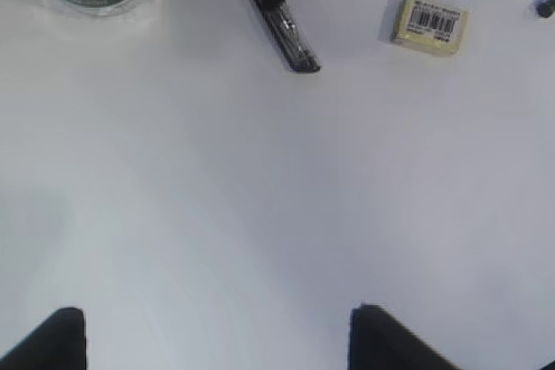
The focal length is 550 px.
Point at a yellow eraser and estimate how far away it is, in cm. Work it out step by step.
Pixel: (430, 26)
Opposite edges: (399, 18), (462, 36)
Span in pixels = √((462 − 399)² + (36 − 18)²) = 66 px
True span ≈ 3.3 cm
Depth = focal length × true span ÷ span in pixels = 550 × 3.3 ÷ 66 = 27.5 cm
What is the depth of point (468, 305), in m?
0.298
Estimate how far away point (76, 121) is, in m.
0.286
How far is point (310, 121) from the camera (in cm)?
28.9
